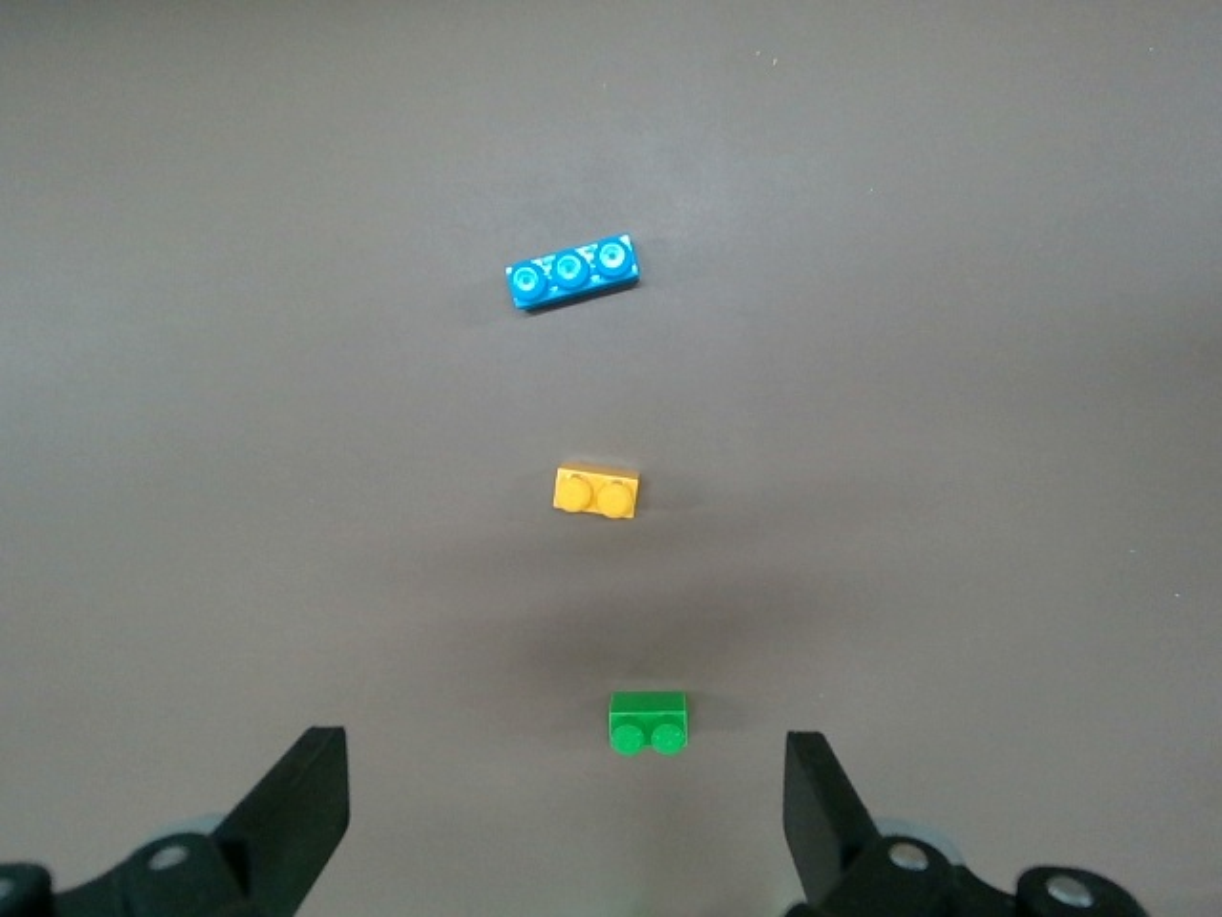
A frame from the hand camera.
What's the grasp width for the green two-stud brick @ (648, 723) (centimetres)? about 4.4 centimetres
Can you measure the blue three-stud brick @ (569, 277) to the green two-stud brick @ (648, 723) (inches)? about 13.9 inches
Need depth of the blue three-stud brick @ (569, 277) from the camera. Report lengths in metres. about 0.534 metres
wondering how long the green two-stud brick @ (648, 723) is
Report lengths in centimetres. about 6.5 centimetres
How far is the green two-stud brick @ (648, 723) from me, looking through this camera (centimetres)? about 59.5 centimetres
